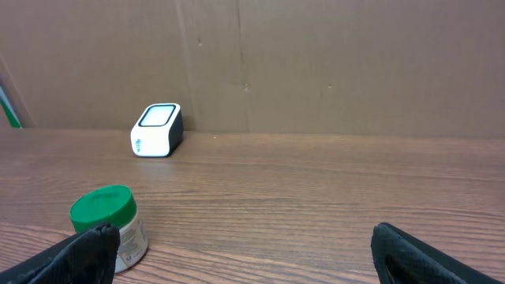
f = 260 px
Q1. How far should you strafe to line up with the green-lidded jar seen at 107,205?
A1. That's 0.161 metres to the left.

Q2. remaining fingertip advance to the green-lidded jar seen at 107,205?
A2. About 0.157 metres along the axis.

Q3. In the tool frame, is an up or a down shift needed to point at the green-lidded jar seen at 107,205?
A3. Go down.

